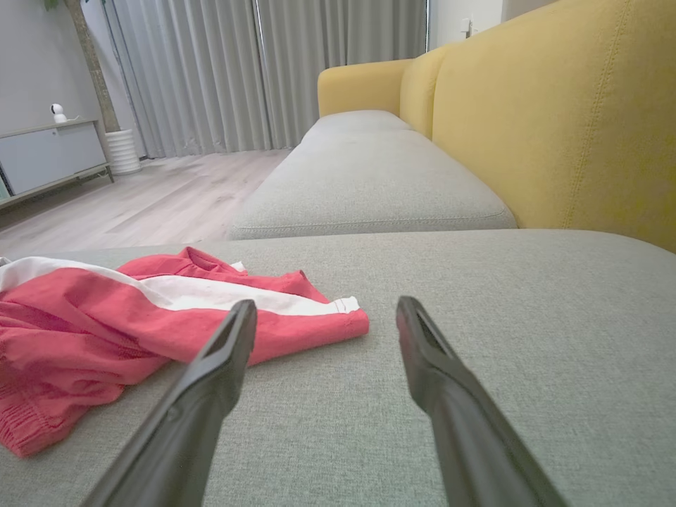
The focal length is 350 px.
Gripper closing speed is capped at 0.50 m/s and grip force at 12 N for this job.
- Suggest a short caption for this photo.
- Gripper beside clothing on a sofa
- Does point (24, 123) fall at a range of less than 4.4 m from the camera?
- yes
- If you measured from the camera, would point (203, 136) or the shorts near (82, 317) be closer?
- the shorts near (82, 317)
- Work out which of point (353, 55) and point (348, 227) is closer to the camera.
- point (348, 227)
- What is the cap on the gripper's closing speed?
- 0.50 m/s
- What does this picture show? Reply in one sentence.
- A two-fingered gripper is over a grey sofa seat with a crumpled pinkish-red and white garment on it, in a living room with a yellow sofa back, grey curtains and a potted plant.
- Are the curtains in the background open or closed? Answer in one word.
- Closed
